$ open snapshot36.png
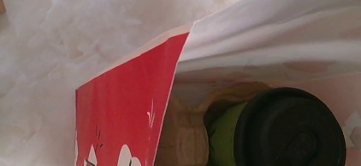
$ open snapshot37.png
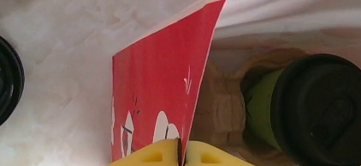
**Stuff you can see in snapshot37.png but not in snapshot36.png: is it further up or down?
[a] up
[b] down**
[b] down

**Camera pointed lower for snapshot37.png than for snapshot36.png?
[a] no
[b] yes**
[b] yes

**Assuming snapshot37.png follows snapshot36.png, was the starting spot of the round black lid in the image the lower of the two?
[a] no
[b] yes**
[b] yes

